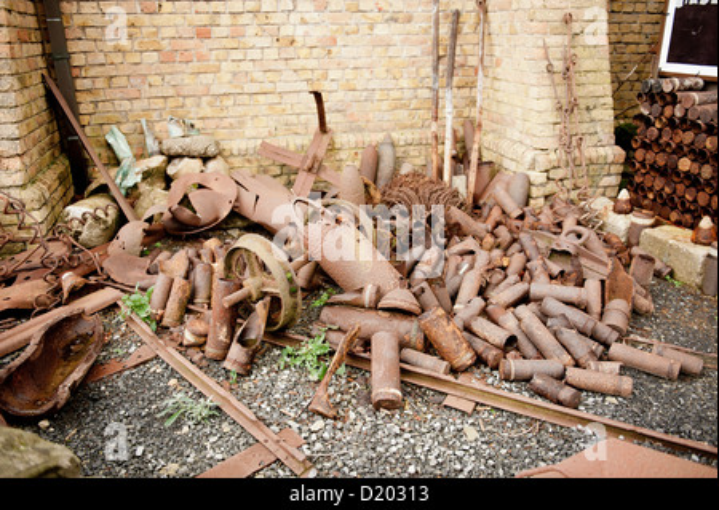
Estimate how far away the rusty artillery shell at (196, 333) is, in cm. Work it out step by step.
Edge pixels: (195, 317), (195, 346)
Real size ≈ 23.6 cm
Size in pixels = 346 - 317 = 29 px
Focal length ≈ 530 px
Depth = focal length * real size / size in pixels = 530 * 23.6 / 29 = 431.3 cm
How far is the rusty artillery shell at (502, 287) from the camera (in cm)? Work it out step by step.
Edge pixels: (484, 295), (518, 275)
Real size ≈ 36.2 cm
Size in pixels = sqrt((518 - 484)^2 + (295 - 275)^2) = 39 px
Depth = focal length * real size / size in pixels = 530 * 36.2 / 39 = 491.9 cm
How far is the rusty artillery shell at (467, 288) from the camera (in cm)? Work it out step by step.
Edge pixels: (477, 269), (459, 307)
Real size ≈ 38.2 cm
Size in pixels = sqrt((477 - 459)^2 + (307 - 269)^2) = 42 px
Depth = focal length * real size / size in pixels = 530 * 38.2 / 42 = 482.0 cm
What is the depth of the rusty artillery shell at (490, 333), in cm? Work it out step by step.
Edge pixels: (469, 320), (512, 345)
Real size ≈ 39.3 cm
Size in pixels = sqrt((512 - 469)^2 + (345 - 320)^2) = 50 px
Depth = focal length * real size / size in pixels = 530 * 39.3 / 50 = 416.6 cm
